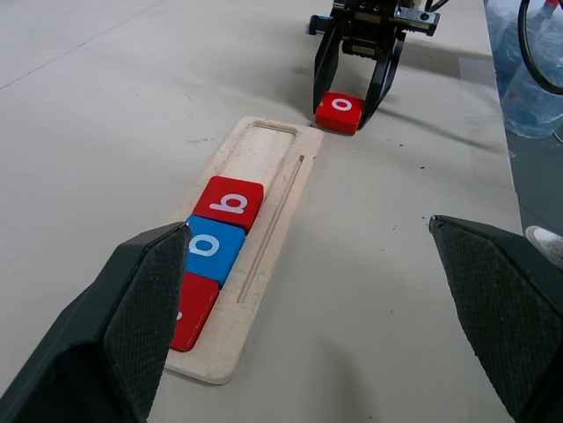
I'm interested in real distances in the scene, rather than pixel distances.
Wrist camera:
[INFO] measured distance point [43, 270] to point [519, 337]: 19 cm
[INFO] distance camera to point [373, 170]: 22 cm
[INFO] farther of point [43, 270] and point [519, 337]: Point [43, 270]
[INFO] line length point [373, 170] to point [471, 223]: 13 cm
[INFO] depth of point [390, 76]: 26 cm
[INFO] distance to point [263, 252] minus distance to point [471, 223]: 8 cm
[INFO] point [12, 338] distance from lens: 14 cm
